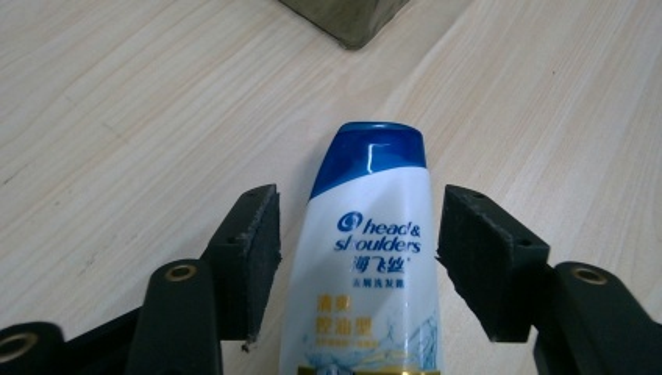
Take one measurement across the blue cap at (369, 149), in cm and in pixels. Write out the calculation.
Physical size ≈ 4.5 cm
Edge pixels: (324, 162), (421, 136)
Size in the image = √((421 − 324)² + (162 − 136)²) = 100 px
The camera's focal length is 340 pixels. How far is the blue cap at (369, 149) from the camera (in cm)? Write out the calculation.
Distance from the camera = focal length × physical size ÷ size in the image = 340 × 4.5 ÷ 100 = 15.3 cm
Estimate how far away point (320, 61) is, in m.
0.200
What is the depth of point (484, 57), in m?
0.214
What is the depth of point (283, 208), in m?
0.166
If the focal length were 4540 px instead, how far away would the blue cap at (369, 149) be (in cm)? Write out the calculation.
Distance from the camera = focal length × physical size ÷ size in the image = 4540 × 4.5 ÷ 100 = 204.3 cm
